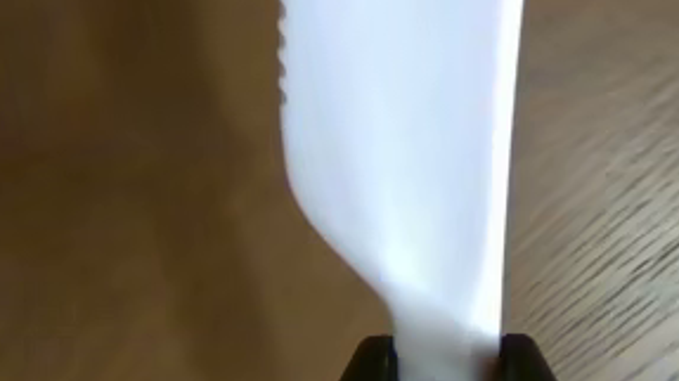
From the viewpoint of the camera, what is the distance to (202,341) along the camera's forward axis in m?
0.199

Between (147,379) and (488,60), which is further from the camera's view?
(147,379)

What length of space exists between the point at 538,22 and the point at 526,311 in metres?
0.070

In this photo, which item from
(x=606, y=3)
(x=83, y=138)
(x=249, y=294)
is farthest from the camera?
(x=249, y=294)

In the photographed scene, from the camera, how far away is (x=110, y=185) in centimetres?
16.8

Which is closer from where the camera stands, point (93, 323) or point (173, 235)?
point (173, 235)

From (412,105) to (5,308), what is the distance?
0.133 meters

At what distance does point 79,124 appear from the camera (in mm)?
158

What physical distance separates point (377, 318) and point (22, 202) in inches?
3.18

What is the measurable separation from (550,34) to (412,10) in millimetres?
22

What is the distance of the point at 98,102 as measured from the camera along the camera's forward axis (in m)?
0.153

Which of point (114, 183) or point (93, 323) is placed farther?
point (93, 323)

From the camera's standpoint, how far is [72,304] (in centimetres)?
20.2

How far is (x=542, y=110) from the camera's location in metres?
0.126

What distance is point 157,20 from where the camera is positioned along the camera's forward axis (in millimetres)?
136

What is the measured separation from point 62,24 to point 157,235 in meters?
0.052

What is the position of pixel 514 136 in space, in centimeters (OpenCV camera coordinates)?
(3.0, -0.9, 13.1)

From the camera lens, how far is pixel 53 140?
6.43 inches

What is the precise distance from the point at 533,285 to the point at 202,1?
0.084 metres

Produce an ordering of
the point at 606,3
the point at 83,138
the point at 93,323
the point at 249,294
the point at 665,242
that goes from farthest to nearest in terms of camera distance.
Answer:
the point at 93,323
the point at 249,294
the point at 83,138
the point at 665,242
the point at 606,3

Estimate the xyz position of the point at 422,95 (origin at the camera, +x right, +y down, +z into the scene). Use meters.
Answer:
(0.014, -0.016, 0.125)

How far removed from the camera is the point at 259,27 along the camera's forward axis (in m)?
0.131

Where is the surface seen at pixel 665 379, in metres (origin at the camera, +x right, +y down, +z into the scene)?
(0.072, 0.042, 0.166)
